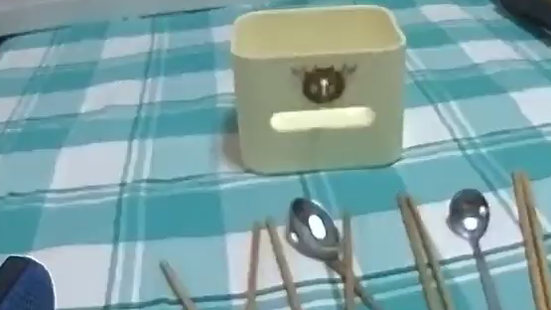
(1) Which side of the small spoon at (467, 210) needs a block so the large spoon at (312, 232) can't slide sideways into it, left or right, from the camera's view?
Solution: left
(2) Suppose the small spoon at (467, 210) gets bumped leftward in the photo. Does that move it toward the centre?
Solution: yes
